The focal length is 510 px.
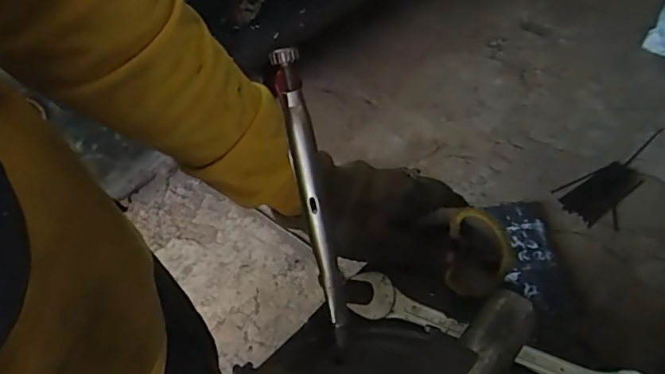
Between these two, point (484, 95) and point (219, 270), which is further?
point (484, 95)

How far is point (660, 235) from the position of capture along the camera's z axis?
1.396 metres

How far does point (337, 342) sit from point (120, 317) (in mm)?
136

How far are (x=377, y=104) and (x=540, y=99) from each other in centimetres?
58.8

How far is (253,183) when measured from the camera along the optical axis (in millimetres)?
358

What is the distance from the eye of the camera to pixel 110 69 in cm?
29.5

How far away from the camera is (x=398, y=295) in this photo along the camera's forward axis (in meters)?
0.369

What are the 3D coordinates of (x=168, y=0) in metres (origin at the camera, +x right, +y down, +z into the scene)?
(-0.097, -0.110, 0.301)

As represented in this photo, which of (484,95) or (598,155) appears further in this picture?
(484,95)

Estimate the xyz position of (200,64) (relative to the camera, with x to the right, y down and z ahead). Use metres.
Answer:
(-0.083, -0.077, 0.323)

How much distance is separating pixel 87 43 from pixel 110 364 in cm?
17.4

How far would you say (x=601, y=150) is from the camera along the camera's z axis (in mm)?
1588

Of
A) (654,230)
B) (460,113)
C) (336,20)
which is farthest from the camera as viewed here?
(336,20)

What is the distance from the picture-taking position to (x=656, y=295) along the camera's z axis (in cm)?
126.6

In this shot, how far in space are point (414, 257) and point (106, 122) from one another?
0.231 metres

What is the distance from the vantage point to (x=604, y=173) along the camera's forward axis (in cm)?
153.6

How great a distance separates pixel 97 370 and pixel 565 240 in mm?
1396

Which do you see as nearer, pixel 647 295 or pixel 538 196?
pixel 647 295

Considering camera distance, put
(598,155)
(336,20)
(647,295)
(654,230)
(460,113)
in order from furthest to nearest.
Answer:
(336,20) > (460,113) > (598,155) > (654,230) > (647,295)

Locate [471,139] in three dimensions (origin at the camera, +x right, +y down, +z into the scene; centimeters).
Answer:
(46.7, -15.9, 171.9)

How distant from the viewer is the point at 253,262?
1.409 m

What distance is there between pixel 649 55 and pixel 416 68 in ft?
2.858

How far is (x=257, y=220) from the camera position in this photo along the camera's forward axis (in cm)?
150.3
